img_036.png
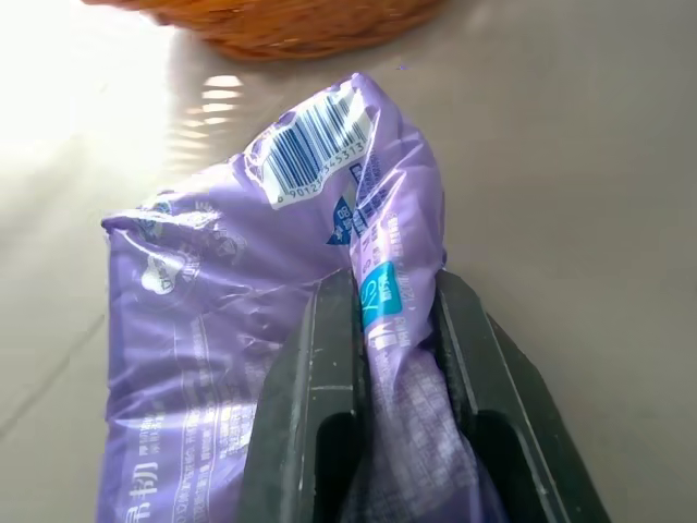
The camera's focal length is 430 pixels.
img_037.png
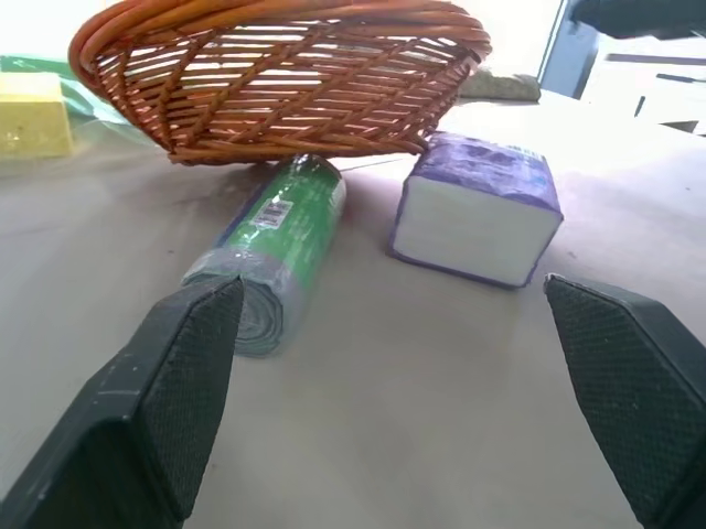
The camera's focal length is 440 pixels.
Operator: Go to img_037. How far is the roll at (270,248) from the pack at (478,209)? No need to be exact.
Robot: 122 millimetres
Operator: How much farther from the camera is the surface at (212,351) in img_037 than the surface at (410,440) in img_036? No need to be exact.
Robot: 20 millimetres
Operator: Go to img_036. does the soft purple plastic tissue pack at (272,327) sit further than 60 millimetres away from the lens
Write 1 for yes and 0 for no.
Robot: 1
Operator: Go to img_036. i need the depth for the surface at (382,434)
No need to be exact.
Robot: 62 millimetres
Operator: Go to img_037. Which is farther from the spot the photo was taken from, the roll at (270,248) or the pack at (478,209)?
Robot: the pack
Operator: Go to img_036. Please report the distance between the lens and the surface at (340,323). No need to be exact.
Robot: 72 millimetres
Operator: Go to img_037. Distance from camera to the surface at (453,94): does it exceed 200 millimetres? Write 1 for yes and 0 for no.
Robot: 1
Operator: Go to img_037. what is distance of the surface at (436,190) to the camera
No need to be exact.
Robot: 245 millimetres
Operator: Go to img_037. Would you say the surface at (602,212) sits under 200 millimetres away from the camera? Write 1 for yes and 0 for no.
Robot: 0
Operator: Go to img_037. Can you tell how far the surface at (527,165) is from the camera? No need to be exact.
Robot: 272 millimetres
